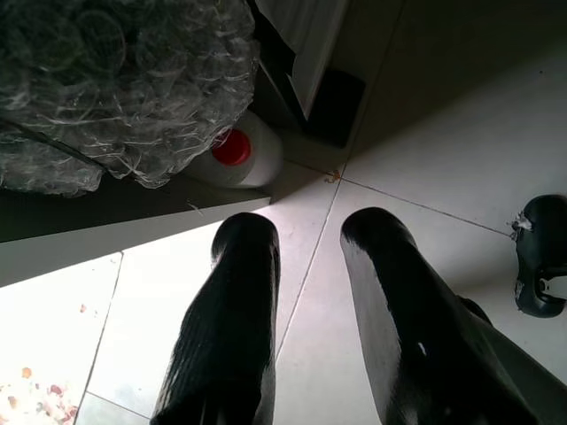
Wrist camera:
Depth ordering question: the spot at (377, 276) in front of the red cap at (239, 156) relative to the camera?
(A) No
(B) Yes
B
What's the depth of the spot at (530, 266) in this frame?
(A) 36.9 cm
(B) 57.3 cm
B
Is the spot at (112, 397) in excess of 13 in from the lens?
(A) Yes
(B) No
A
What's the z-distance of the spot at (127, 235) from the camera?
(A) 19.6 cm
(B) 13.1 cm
A
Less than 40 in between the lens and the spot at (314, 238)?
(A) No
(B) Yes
B
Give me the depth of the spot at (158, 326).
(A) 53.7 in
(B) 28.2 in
B
